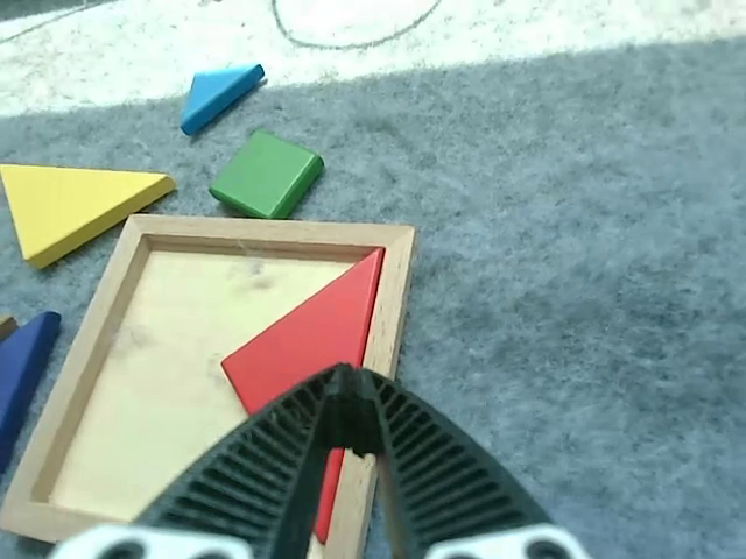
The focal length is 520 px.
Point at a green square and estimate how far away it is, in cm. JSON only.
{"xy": [271, 174], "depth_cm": 21.2}
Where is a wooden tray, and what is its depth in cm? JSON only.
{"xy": [143, 398], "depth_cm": 18.4}
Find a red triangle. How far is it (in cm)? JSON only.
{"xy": [322, 332], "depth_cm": 17.4}
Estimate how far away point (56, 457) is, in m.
0.18
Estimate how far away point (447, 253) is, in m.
0.19
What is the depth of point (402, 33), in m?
0.25
